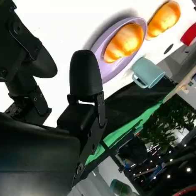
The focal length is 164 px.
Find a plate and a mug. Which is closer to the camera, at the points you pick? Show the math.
Plate: at (95, 45), depth ≈ 31.6 cm
Mug: at (148, 72), depth ≈ 56.1 cm
Depths: 31.6 < 56.1
Closer to the camera: plate
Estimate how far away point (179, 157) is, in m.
4.11
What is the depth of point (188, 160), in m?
4.12
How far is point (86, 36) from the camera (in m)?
0.30
